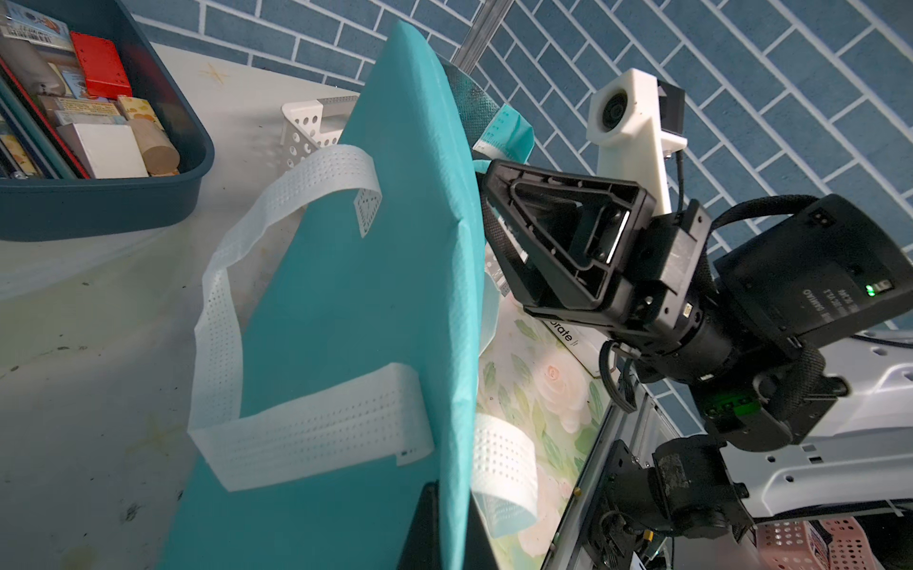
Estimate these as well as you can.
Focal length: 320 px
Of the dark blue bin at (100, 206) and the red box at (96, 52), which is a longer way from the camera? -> the red box
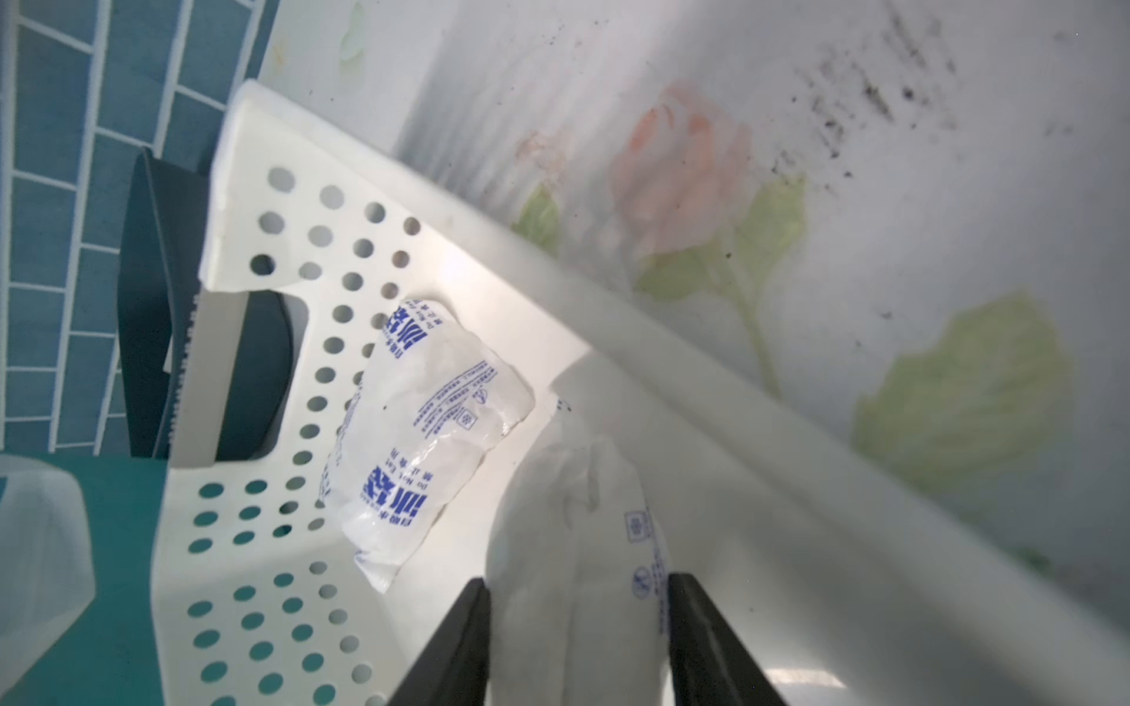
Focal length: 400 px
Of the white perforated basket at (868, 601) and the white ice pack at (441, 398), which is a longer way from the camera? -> the white ice pack
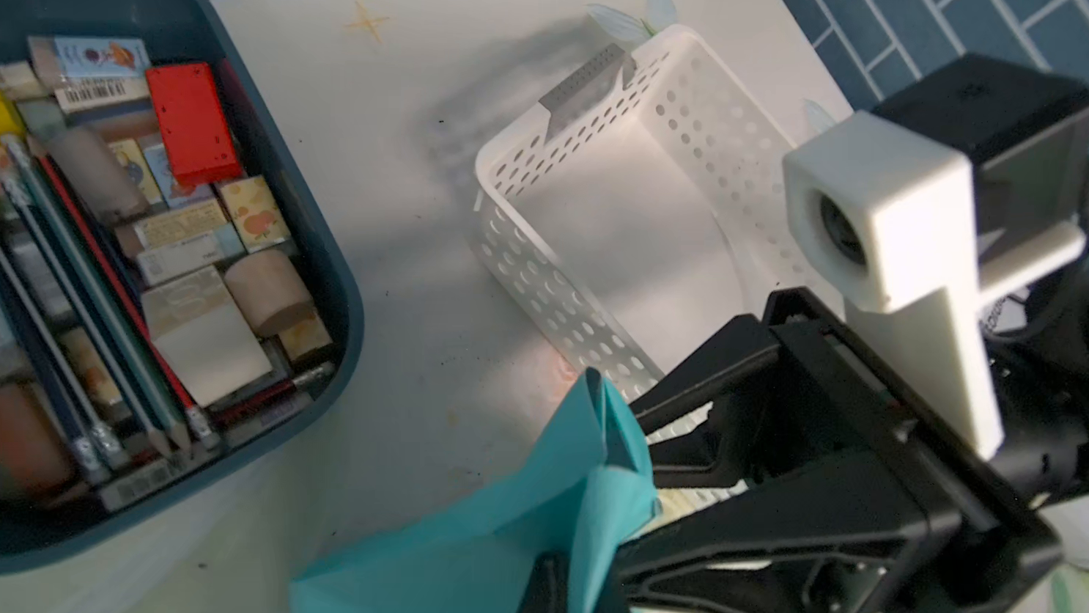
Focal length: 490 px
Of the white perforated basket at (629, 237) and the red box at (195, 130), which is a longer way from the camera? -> the white perforated basket
